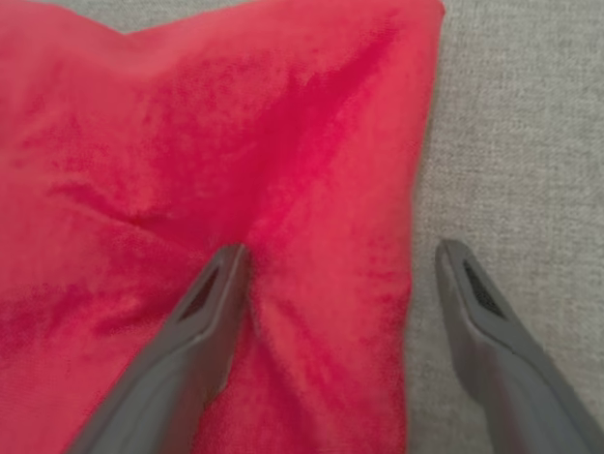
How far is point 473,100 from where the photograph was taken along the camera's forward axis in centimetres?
12.8

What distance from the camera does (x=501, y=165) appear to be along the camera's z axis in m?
0.117

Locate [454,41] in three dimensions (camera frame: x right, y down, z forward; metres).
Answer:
(0.045, -0.054, 0.136)

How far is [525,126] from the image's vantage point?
0.392 feet

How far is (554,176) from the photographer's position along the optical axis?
0.364ft

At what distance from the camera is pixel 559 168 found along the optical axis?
112mm

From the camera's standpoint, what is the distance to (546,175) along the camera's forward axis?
112 mm

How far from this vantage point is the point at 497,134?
0.121 m

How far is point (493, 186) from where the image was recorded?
0.376 feet

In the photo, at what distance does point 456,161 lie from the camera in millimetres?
121
